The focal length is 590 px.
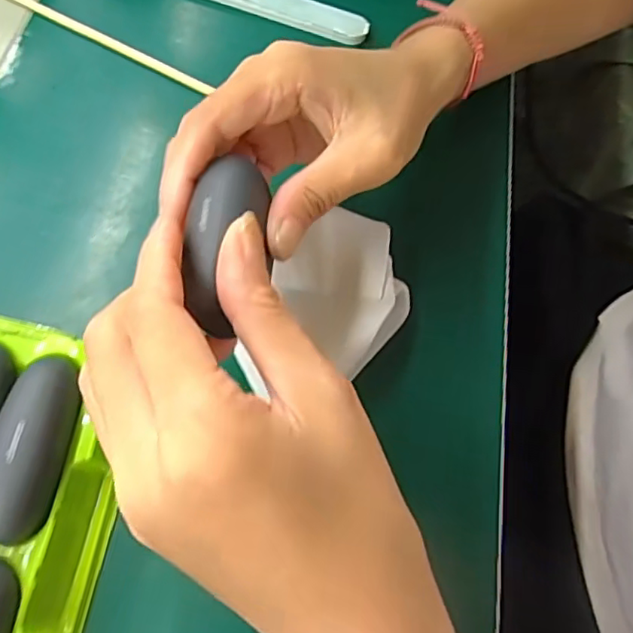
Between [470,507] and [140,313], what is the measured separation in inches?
8.66

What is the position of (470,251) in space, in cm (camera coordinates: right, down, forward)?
(8.6, -4.1, 34.9)

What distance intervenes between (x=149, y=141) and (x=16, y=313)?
0.116 meters

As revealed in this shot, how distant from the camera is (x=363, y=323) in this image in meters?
0.266

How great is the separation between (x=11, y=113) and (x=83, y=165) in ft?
0.192

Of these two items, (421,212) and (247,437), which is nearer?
(247,437)

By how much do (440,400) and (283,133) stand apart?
17.4cm

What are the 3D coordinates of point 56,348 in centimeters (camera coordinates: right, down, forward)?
(-11.1, 1.3, 24.2)

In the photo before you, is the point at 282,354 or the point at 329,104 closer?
the point at 282,354

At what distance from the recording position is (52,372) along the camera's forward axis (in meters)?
0.237

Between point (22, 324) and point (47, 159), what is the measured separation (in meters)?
0.099

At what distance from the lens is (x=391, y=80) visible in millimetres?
228

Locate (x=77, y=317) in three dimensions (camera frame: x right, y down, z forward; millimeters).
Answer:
(-116, -1, 274)

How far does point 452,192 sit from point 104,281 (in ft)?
0.664

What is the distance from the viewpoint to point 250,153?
0.246 metres

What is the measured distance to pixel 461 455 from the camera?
1.085 ft

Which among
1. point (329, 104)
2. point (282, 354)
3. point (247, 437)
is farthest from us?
point (329, 104)

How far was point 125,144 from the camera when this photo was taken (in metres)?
0.307

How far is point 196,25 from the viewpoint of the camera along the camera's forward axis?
0.359 meters

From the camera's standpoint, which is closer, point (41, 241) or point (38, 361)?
point (38, 361)

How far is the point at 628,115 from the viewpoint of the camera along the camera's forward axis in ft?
3.433

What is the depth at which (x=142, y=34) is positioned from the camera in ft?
1.216

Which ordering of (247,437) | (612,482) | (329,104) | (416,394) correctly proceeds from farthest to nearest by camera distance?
(612,482) > (416,394) > (329,104) > (247,437)
